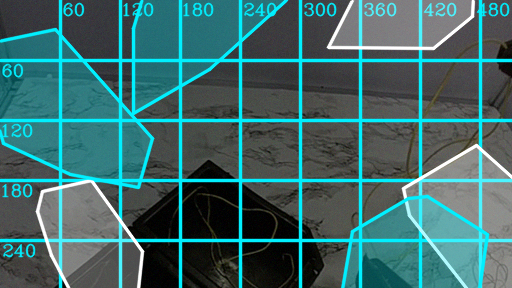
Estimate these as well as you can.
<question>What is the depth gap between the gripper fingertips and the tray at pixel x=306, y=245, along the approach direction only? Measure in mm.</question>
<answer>187 millimeters</answer>
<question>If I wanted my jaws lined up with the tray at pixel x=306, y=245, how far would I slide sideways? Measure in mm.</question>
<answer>74 millimeters to the right</answer>
